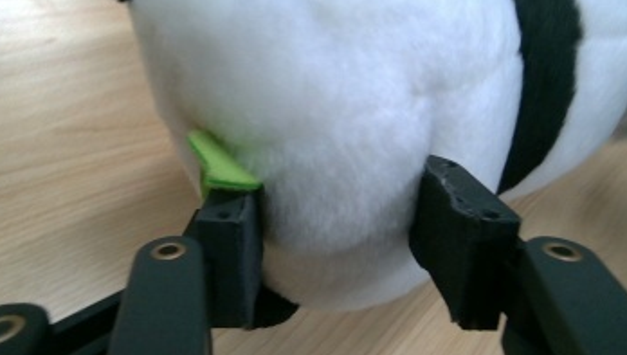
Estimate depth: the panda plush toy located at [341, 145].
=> 101 millimeters
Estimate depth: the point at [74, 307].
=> 138 millimeters
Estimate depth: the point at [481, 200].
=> 79 millimeters
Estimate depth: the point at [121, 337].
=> 52 millimeters
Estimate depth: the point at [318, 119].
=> 99 millimeters
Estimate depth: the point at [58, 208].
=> 155 millimeters
